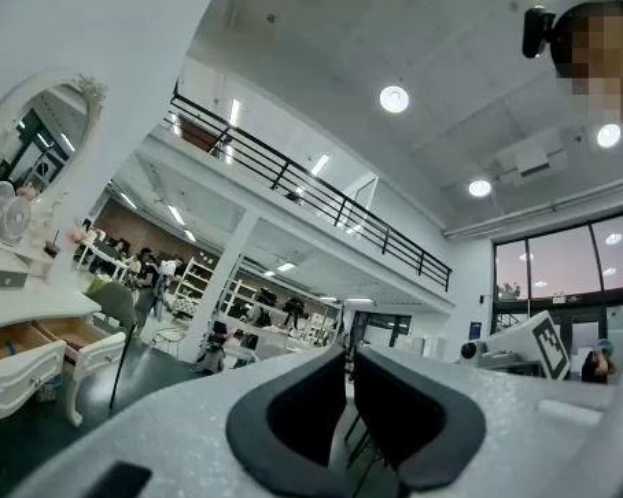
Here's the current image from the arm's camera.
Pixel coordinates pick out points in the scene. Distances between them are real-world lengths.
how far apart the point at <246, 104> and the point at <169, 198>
~2.83m.

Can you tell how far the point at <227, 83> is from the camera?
~3.93m.

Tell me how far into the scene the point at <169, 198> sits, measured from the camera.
~4.63m.

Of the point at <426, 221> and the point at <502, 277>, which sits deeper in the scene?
The point at <426, 221>.

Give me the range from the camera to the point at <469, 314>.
~4.27m.

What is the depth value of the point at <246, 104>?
~4.26m.

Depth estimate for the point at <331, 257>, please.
~3.97m.

